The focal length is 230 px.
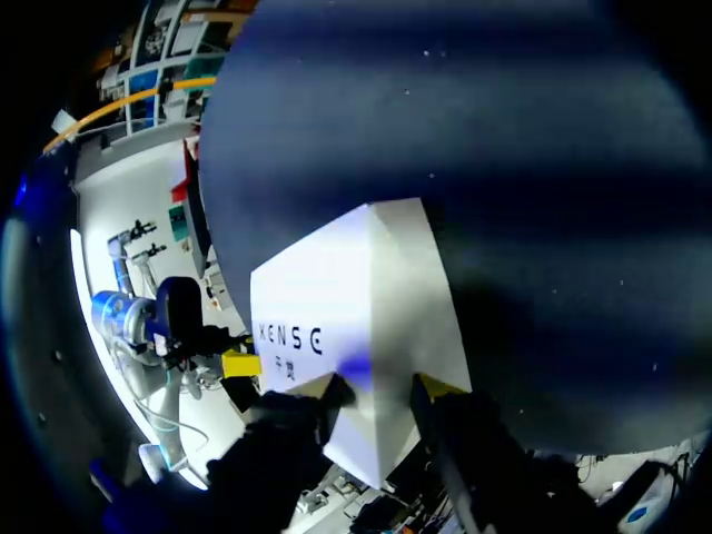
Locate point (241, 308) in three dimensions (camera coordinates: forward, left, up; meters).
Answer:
(0.584, 0.368, -0.066)

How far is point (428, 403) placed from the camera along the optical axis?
8.1 centimetres

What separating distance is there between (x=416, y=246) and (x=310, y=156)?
0.428 feet

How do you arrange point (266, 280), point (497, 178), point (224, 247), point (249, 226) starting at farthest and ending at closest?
point (224, 247) > point (249, 226) > point (266, 280) > point (497, 178)

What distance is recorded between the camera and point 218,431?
224.7 cm

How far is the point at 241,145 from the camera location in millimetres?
262

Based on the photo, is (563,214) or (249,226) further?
(249,226)

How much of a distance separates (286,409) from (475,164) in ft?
0.445

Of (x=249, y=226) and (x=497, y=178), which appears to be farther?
(x=249, y=226)

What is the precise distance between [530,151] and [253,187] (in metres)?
0.317

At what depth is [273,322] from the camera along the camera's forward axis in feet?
0.610

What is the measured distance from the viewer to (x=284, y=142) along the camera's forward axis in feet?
0.632

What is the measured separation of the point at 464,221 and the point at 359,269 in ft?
0.205

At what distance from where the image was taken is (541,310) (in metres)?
0.100

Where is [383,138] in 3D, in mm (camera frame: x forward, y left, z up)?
(125, -7, 92)

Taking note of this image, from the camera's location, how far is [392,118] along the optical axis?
11.5cm

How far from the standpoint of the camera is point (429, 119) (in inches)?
3.98

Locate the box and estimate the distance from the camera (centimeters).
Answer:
(356, 302), 10.0 centimeters
